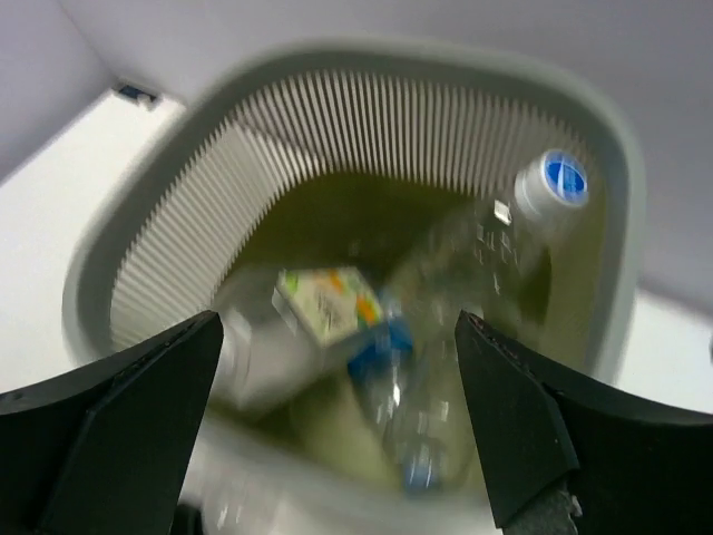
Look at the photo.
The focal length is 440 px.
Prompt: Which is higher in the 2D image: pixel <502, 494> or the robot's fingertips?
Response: The robot's fingertips.

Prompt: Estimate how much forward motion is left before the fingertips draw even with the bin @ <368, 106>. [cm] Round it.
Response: Roughly 19 cm.

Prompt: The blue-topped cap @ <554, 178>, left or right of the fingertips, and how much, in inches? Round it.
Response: Right: 4 in.

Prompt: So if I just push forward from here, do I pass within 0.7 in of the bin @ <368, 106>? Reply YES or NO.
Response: NO.

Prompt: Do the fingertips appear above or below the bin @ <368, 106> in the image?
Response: Below.

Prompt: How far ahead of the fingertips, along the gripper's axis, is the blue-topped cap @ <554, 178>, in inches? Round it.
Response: Roughly 4 in.

